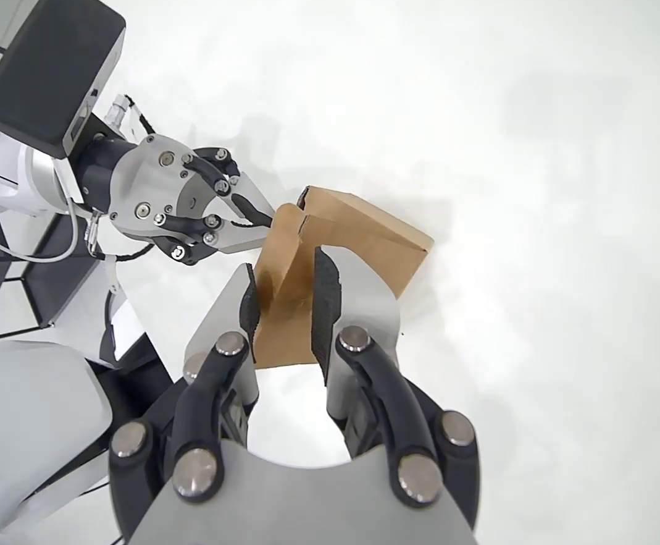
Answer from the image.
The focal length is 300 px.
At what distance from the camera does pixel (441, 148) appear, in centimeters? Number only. 22.8
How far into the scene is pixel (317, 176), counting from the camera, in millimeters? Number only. 264
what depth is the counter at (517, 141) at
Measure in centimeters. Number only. 21.1
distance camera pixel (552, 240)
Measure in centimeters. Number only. 21.1
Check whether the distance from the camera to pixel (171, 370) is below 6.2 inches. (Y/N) N
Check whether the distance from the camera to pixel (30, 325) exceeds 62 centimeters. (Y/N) Y
